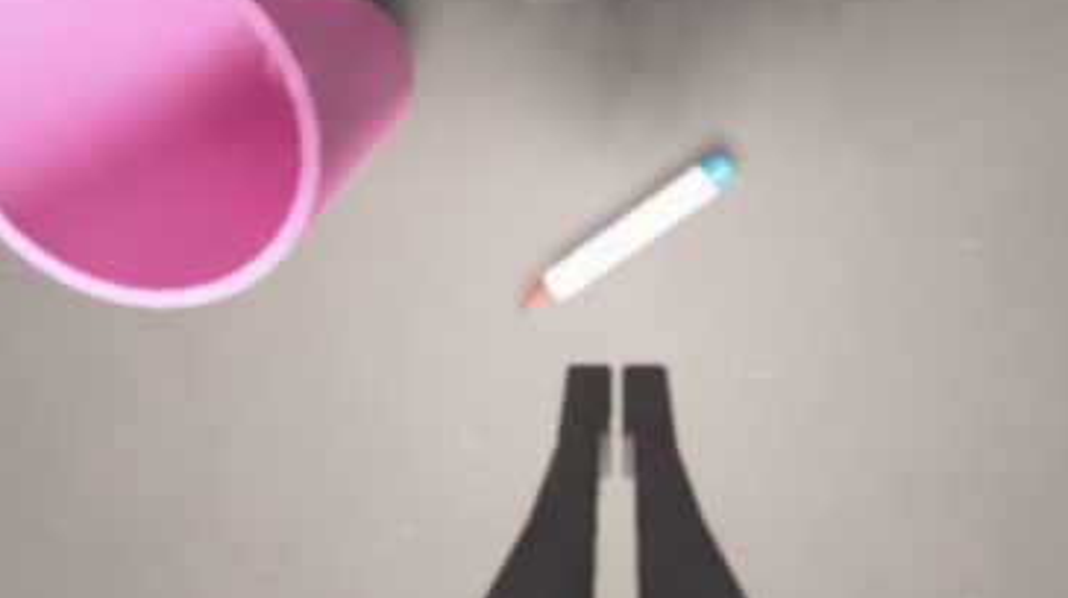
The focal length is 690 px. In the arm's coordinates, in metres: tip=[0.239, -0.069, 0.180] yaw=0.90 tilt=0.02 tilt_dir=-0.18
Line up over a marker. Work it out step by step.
Marker: pixel (632, 230)
Going straight down, the gripper lands at: (615, 242)
Gap right in the image: about 0.005 m
Gap up in the image: about 0.004 m
Image right, in the arm's axes = (cos(yaw), sin(yaw)) = (cos(0.90), sin(0.90)) = (0.622, 0.783)
Image up, in the arm's axes = (-sin(yaw), cos(yaw)) = (-0.783, 0.622)
Move = gap right * image right + gap up * image up = 0.005 * (0.622, 0.783) + 0.004 * (-0.783, 0.622) = (0.000, 0.006) m
New position = tip + move = (0.239, -0.069) + (0.000, 0.006) = (0.239, -0.063) m
Distance to move = sqrt(0.000^2 + 0.006^2) = 0.006 m
Lined up to begin with (within 0.02 m)? 0.006 < 0.02, so yes
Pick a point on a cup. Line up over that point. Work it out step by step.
Cup: pixel (156, 106)
Going straight down, the gripper lands at: (615, 242)
Gap right in the image: about -0.120 m
Gap up in the image: about 0.053 m
Image right, in the arm's axes = (cos(yaw), sin(yaw)) = (cos(0.90), sin(0.90)) = (0.622, 0.783)
Image up, in the arm's axes = (-sin(yaw), cos(yaw)) = (-0.783, 0.622)
Move = gap right * image right + gap up * image up = -0.120 * (0.622, 0.783) + 0.053 * (-0.783, 0.622) = (-0.116, -0.061) m
New position = tip + move = (0.239, -0.069) + (-0.116, -0.061) = (0.123, -0.130) m
Distance to move = sqrt((-0.116)^2 + (-0.061)^2) = 0.131 m
Lined up to begin with (within 0.02 m)? 0.131 >= 0.02, so no
